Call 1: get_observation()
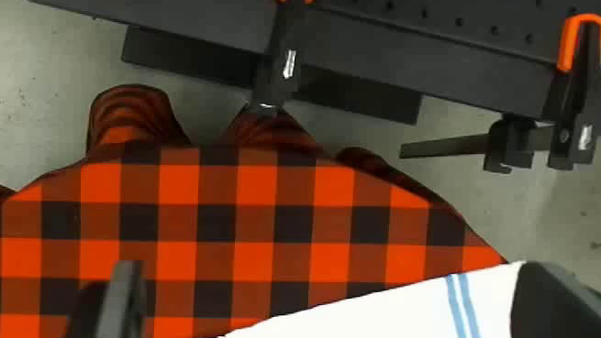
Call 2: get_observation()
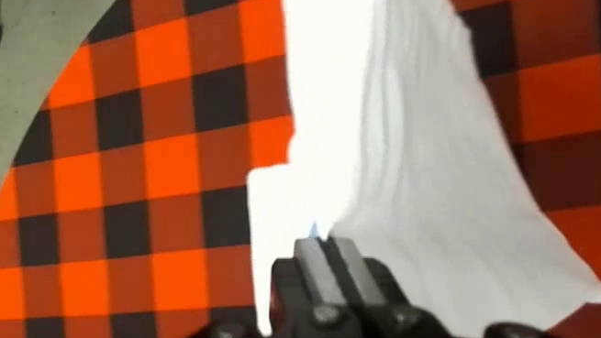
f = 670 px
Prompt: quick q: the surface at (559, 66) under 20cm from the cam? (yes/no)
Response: No

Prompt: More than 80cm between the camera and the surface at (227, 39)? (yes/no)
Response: No

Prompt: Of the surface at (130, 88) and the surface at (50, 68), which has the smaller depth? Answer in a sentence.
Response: Between the surface at (130, 88) and the surface at (50, 68), the one that comes first in depth is the surface at (130, 88).

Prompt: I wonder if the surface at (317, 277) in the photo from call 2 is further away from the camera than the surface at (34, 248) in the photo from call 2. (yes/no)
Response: No

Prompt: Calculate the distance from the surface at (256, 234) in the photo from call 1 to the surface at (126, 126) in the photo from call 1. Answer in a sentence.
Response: As the crow flies, the surface at (256, 234) in the photo from call 1 to the surface at (126, 126) in the photo from call 1 is 26.5cm.

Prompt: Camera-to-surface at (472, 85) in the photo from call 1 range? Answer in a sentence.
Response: Relative to the camera, the surface at (472, 85) in the photo from call 1 sits at a depth of 53.3cm.

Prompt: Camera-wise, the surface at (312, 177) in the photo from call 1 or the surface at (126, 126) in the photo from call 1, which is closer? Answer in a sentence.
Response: Measured from the camera, the closer of the surface at (312, 177) in the photo from call 1 and the surface at (126, 126) in the photo from call 1 is the surface at (312, 177) in the photo from call 1.

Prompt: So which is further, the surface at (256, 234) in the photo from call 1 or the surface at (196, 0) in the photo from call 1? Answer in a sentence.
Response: When the surface at (256, 234) in the photo from call 1 and the surface at (196, 0) in the photo from call 1 are compared by camera distance, the farther is the surface at (256, 234) in the photo from call 1.

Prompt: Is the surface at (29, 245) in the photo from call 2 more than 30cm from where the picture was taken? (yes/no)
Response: Yes

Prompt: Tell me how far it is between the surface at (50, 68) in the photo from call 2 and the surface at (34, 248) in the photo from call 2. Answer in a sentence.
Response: The direct distance between the surface at (50, 68) in the photo from call 2 and the surface at (34, 248) in the photo from call 2 works out to 104.2cm.

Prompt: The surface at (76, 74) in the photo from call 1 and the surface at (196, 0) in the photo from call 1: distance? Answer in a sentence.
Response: The segment joining the surface at (76, 74) in the photo from call 1 and the surface at (196, 0) in the photo from call 1 has a length of 102.7cm.

